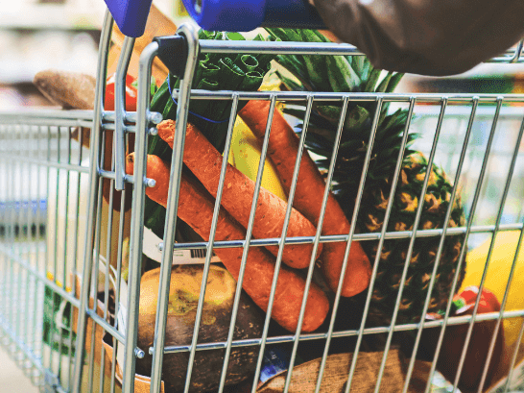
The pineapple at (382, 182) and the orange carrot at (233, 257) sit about 0.158 metres from each other.
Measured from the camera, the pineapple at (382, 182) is 0.773 metres away.
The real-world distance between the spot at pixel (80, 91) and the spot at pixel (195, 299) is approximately 0.238 metres.
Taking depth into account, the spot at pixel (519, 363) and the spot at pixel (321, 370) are 0.218 metres apart.
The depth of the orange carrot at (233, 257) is 0.707 metres.
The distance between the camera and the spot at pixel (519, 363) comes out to 0.808 metres.
